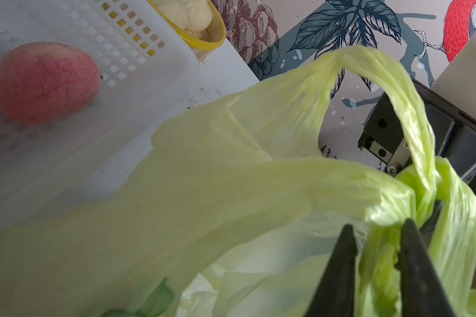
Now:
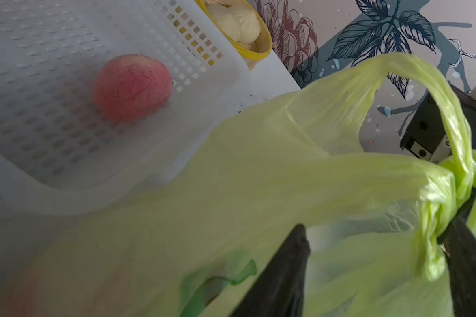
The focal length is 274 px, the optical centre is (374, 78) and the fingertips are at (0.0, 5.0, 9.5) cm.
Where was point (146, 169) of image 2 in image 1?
[62, 181]
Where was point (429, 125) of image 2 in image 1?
[389, 123]
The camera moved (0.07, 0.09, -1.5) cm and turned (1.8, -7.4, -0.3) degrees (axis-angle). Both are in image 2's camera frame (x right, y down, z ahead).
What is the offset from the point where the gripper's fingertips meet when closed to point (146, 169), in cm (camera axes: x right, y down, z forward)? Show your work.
Same point in image 1: (62, 181)
Lens distortion: small
Corrected for the turn = (62, 181) rotated by (-1.8, 7.4, 0.3) degrees = (130, 176)
Parallax in x = 130 - 146 = -16 px
Pixels from centre = 130 - 374 = -244 px
Depth = (focal length * move right - pixels from centre * move ahead) / parallax = (274 * 0.07 - (-244) * (-1.5)) / (-16) = (19.18 - 366) / (-16) = -346.82 / (-16) = 21.7 cm
Right of the camera ≈ -18.1 cm
Down from the camera ≈ 6.8 cm
Offset = (right, down, depth) - fingertips = (-18.1, 6.8, 21.7) - (0.0, 5.0, 9.5) = (-18.1, 1.8, 12.2) cm
If I closed now, would that point be between the fingertips? no
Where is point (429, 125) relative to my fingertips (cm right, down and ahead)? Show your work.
Same point in image 1: (389, 123)
Lens distortion: small
Corrected for the turn = (389, 123) rotated by (-1.8, 7.4, 0.3) degrees = (425, 133)
Parallax in y = 133 - 125 = 8 px, too small to triangulate
Depth by eye ≈ 20.7 cm
Right of the camera ≈ 4.2 cm
Down from the camera ≈ 3.3 cm
Offset = (right, down, depth) - fingertips = (4.2, 3.3, 20.7) - (0.0, 5.0, 9.5) = (4.2, -1.7, 11.2) cm
If I closed now, would that point be between the fingertips? no
